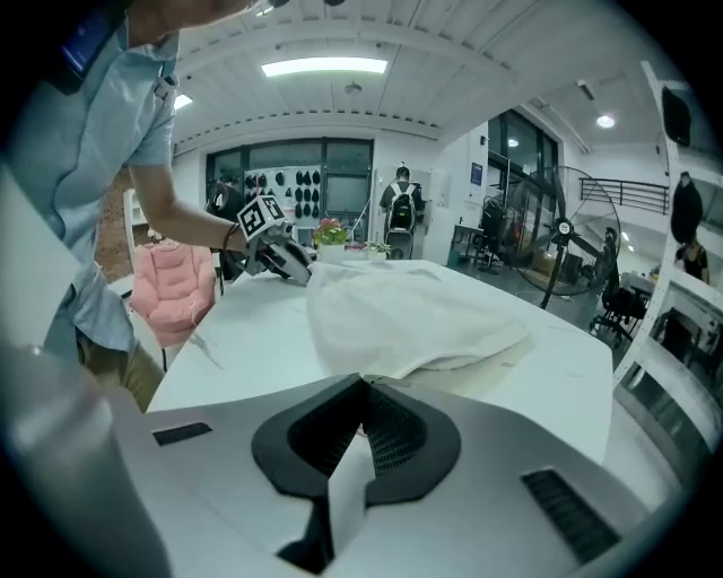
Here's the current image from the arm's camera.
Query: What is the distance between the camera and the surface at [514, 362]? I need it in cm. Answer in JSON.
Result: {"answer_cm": 16.9}
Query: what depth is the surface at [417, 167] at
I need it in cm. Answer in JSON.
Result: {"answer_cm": 263.6}
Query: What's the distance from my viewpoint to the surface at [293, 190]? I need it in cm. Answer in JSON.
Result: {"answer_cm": 291.9}
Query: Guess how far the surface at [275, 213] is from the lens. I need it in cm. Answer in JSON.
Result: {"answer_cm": 30.4}
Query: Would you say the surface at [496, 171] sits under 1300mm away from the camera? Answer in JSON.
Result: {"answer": false}
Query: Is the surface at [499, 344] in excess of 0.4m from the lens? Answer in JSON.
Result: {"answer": false}
